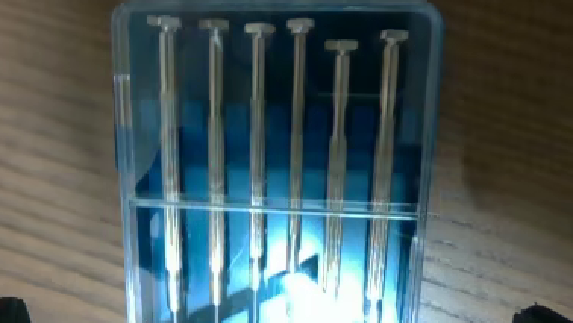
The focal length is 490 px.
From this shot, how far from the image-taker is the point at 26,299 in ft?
0.47

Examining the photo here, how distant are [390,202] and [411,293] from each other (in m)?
0.03

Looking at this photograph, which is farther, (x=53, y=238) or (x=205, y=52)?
(x=53, y=238)

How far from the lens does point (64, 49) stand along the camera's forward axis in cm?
12.5

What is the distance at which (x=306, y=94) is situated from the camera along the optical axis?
116 mm

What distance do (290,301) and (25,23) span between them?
9.9 cm

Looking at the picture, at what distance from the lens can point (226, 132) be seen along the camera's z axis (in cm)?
11.9

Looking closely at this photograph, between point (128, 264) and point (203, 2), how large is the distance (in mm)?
70

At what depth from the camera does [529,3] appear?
0.374 feet

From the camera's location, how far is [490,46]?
4.60 inches

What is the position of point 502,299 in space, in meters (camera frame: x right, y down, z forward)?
(0.056, 0.036, 0.130)

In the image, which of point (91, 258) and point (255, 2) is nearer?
point (255, 2)

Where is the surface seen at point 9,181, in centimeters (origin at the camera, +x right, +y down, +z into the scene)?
(-7.7, 0.5, 13.4)

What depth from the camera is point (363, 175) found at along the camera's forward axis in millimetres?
119

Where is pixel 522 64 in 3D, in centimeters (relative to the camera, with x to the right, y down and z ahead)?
(5.6, -2.3, 11.7)

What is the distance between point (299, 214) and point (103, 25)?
6.9 centimetres

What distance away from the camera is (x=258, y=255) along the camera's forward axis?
125mm

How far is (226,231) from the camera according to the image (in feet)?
0.41

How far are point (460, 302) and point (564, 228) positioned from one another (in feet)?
0.11
